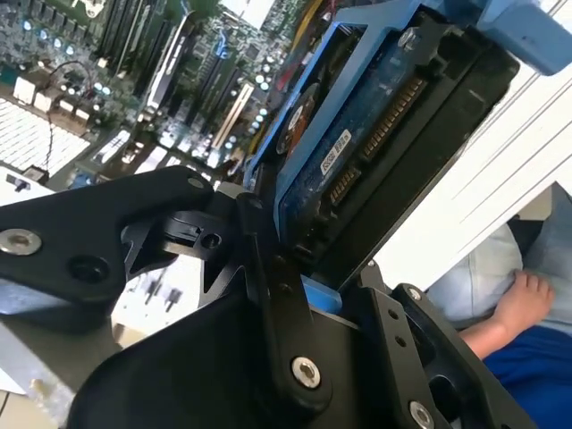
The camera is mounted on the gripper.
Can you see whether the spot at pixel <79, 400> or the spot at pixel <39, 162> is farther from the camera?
spot at pixel <39, 162>
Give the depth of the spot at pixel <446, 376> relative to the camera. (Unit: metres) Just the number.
0.101
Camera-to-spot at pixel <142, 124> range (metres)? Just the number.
0.363
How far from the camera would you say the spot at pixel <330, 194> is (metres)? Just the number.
0.110
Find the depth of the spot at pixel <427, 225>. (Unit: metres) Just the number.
0.515
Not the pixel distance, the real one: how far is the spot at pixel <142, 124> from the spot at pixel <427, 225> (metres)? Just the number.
0.401
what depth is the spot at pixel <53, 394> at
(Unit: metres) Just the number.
0.062
